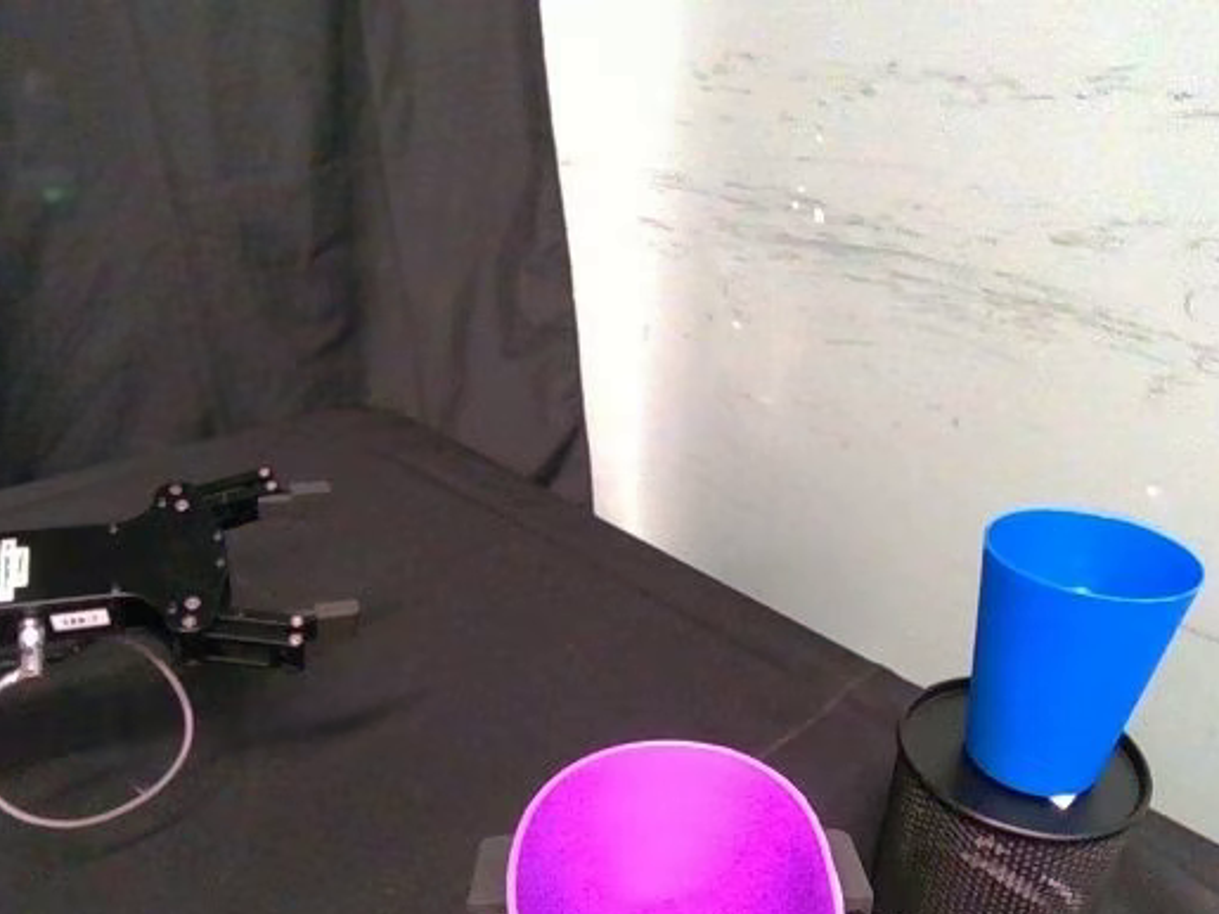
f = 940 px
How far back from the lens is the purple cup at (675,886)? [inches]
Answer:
about 6.9 inches
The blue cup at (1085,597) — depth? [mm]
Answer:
about 264 millimetres
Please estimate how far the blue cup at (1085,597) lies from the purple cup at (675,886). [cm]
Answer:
about 16.2 centimetres
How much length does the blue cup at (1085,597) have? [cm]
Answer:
about 9.5 centimetres
